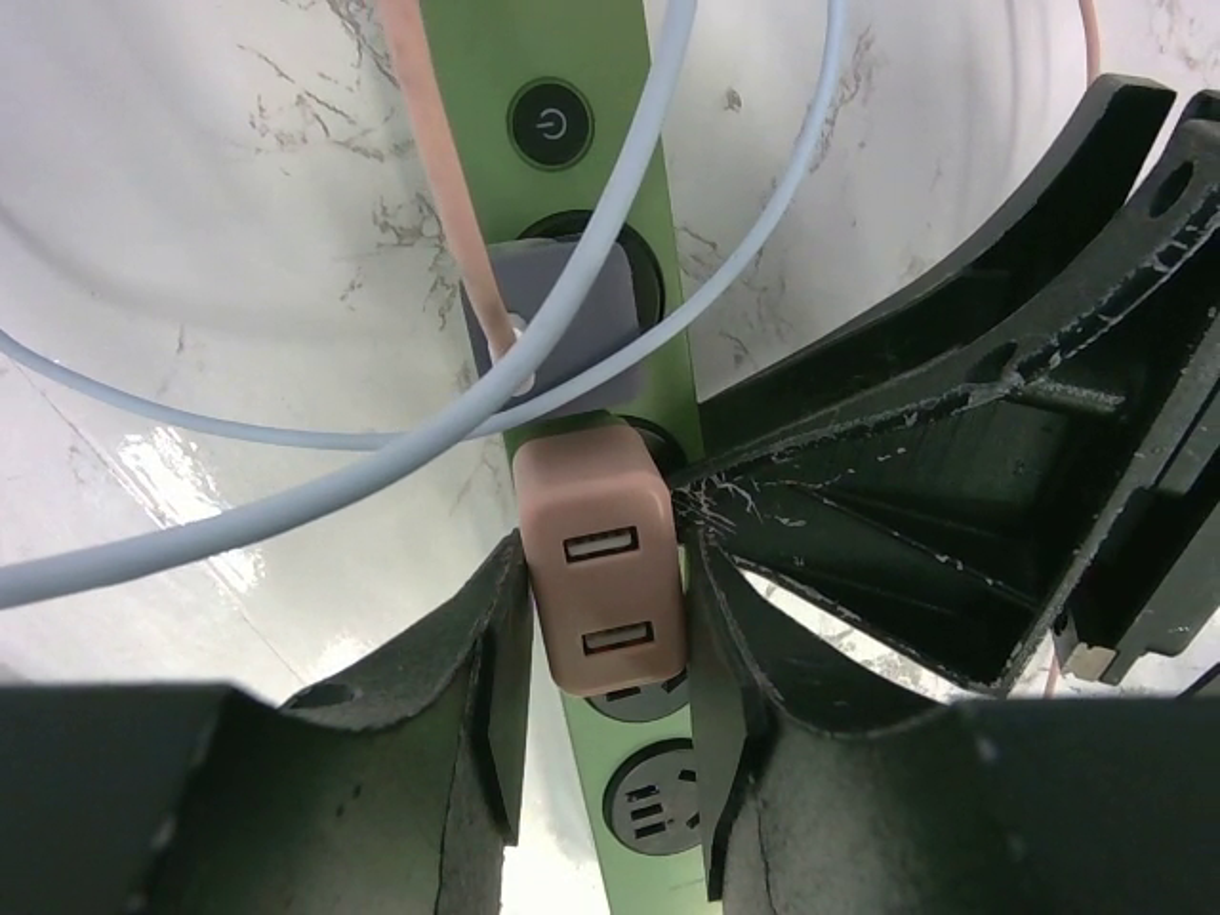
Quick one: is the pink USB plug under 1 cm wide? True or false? False.
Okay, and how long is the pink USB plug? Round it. 5 cm.
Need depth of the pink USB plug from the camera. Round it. 13 cm.
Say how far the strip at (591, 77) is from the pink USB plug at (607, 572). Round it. 10 cm.
